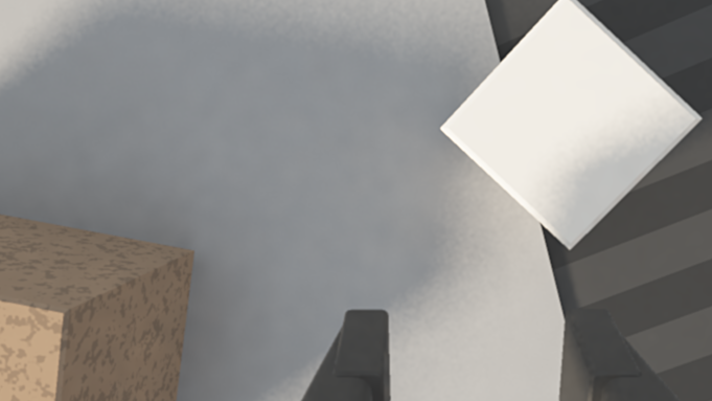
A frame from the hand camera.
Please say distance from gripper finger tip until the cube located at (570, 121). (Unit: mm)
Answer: I estimate 52 millimeters.
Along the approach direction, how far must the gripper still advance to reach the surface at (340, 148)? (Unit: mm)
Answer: 69 millimeters.
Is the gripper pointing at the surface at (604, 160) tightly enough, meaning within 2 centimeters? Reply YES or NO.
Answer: NO
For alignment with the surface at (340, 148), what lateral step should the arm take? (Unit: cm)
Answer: Probably 3.2 centimeters to the left.
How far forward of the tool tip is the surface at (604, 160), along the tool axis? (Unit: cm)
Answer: I'd say 2.7 centimeters.
